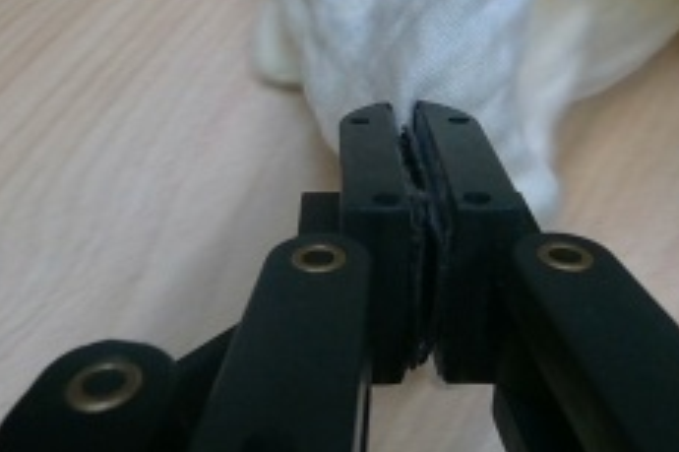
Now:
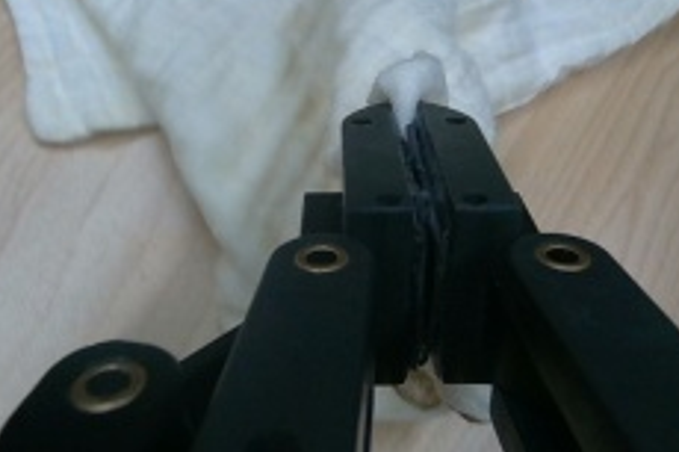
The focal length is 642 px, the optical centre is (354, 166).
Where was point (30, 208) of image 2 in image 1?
[184, 195]
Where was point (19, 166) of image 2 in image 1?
[170, 147]
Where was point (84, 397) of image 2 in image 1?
on the gripper
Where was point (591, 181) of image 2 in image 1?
out of view
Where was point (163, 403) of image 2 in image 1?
on the gripper
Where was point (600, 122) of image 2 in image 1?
out of view
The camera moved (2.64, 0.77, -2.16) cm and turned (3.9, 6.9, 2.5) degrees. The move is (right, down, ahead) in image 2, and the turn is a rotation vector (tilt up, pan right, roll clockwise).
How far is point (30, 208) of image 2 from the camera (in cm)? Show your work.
Same point in image 1: (184, 195)
Lens distortion: small
Without the rotation = (184, 195) rotated by (-3.9, -6.9, -2.5) degrees = (99, 251)
Disparity in x = 99 − 30 = 69 px
Pixels from centre = 99 − 354 = -255 px
Depth = (focal length × move right − pixels from centre × move ahead) ÷ disparity = (642 × 2.64 − (-255) × (-2.16)) ÷ 69 = (1694.88 − 550.8) ÷ 69 = 1144.08 ÷ 69 = 16.6 cm
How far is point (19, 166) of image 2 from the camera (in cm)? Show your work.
Same point in image 1: (170, 147)
Lens distortion: small
Without the rotation = (170, 147) rotated by (-3.9, -6.9, -2.5) degrees = (83, 201)
Disparity in x = 83 − 19 = 64 px
Pixels from centre = 83 − 354 = -271 px
Depth = (focal length × move right − pixels from centre × move ahead) ÷ disparity = (642 × 2.64 − (-271) × (-2.16)) ÷ 64 = (1694.88 − 585.36) ÷ 64 = 1109.52 ÷ 64 = 17.3 cm
